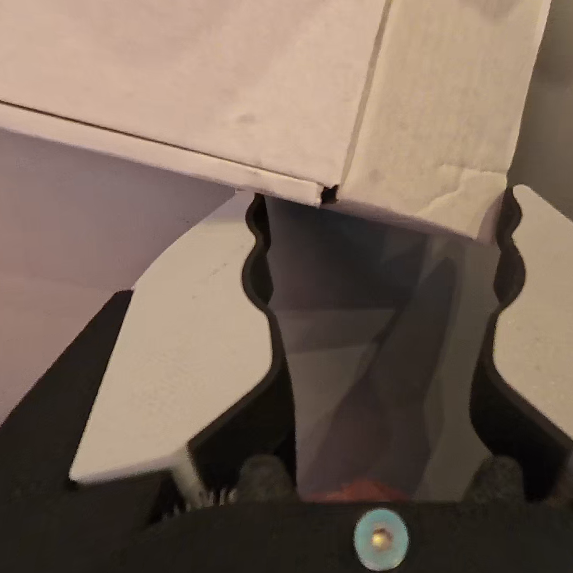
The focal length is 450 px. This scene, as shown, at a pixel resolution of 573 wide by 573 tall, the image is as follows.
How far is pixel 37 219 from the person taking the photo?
16.3 cm

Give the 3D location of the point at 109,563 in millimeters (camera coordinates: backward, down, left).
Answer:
(-57, 28, 17)

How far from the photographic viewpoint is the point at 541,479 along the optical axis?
0.064 m

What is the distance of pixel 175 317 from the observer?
0.090 meters

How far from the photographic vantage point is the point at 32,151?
159mm

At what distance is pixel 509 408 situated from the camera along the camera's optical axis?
0.211ft

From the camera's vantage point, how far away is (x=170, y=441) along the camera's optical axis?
0.071 m

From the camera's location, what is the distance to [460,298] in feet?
0.511

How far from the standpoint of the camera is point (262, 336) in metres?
0.083

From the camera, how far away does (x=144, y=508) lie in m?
0.065

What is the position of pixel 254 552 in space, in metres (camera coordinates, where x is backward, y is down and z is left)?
(-0.054, 0.028, 0.002)
